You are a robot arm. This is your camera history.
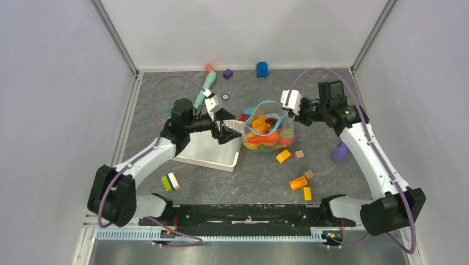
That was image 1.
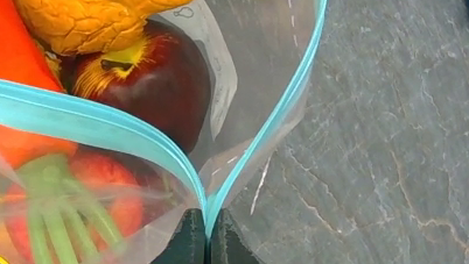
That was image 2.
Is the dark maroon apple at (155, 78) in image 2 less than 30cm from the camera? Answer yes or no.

Yes.

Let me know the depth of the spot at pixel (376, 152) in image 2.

45.6cm.

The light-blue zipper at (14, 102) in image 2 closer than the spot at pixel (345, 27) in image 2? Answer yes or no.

Yes.

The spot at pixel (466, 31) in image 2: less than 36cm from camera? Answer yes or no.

No.

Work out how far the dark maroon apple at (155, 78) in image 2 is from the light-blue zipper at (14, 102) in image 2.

11.4cm.

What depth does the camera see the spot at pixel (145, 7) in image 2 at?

22.1cm.

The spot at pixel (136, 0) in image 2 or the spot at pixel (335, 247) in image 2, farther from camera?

The spot at pixel (335, 247) in image 2.

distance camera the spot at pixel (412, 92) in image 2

47.6cm.

